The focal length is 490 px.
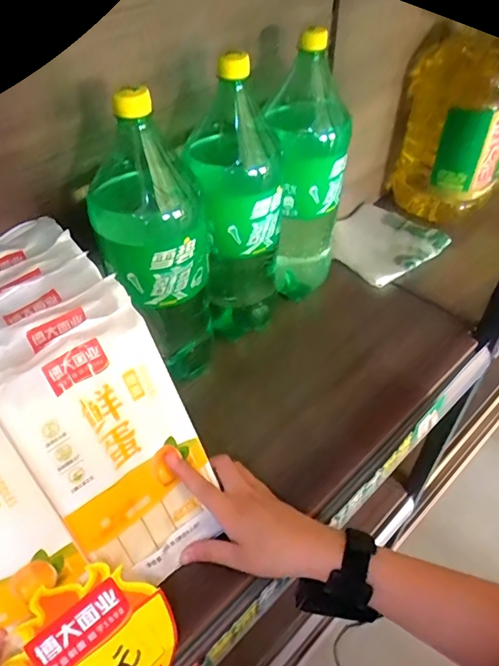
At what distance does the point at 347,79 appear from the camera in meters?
0.801

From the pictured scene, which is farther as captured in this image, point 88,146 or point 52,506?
point 88,146

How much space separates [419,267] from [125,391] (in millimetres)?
517

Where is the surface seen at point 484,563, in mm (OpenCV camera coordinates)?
(684, 671, 1442)

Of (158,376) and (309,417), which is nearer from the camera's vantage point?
(158,376)

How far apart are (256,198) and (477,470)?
139.6 cm

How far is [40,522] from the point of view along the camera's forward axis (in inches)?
14.20

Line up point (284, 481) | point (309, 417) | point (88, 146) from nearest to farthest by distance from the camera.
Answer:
point (88, 146) < point (284, 481) < point (309, 417)

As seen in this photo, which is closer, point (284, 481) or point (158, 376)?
point (158, 376)

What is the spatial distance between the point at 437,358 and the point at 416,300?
0.085 m

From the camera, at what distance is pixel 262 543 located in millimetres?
430

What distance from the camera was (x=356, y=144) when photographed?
2.822 feet

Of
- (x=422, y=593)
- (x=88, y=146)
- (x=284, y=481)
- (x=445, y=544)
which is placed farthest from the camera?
(x=445, y=544)

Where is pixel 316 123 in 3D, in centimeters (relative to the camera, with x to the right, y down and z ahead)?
(7.3, -22.7, 53.7)

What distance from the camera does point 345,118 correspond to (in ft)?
1.774

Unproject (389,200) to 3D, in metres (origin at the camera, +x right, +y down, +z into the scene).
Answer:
(0.250, -0.236, 0.883)

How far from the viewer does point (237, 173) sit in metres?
0.490

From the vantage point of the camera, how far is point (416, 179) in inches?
31.61

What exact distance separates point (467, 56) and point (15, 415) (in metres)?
0.773

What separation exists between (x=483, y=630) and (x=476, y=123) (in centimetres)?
61.4

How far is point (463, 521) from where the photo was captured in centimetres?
147.0

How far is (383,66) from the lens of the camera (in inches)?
29.03

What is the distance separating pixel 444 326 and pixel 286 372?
22.0cm
